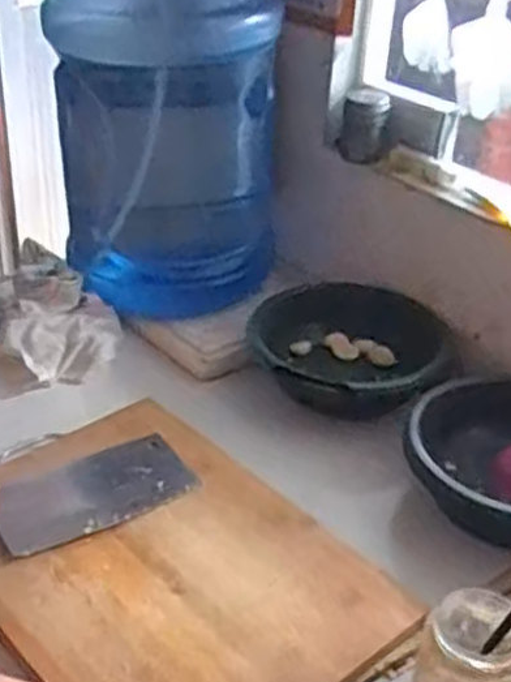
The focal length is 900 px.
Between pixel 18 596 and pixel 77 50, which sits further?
pixel 77 50

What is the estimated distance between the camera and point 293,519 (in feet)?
2.68

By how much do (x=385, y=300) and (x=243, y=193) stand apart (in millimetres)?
225

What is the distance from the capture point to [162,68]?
103.3 cm

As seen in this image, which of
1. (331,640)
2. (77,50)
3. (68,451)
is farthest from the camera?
(77,50)

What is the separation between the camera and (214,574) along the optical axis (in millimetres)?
741

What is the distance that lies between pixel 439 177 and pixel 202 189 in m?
0.30

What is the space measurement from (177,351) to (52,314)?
0.509 feet

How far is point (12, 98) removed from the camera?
7.940 ft

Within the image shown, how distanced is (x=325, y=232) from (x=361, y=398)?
0.34m

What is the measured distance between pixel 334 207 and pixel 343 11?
0.24 metres

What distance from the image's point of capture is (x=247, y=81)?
40.69 inches

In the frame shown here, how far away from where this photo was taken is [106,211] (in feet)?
3.82

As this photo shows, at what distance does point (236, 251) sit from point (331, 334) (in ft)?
0.49

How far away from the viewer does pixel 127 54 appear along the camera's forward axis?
1027 millimetres

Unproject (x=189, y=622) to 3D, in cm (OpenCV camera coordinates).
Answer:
(-5.2, 22.2, 69.7)

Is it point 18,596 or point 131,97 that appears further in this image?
point 131,97

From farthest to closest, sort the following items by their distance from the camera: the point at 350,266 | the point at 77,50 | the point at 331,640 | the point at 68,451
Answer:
1. the point at 350,266
2. the point at 77,50
3. the point at 68,451
4. the point at 331,640

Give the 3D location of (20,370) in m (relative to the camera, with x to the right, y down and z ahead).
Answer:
(-0.267, 0.034, 1.001)

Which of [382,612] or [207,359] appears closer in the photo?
[382,612]

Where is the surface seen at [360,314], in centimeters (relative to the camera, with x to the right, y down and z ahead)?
(12.5, -3.1, 109.0)

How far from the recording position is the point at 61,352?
3.325 feet

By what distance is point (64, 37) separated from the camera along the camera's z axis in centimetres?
102.1
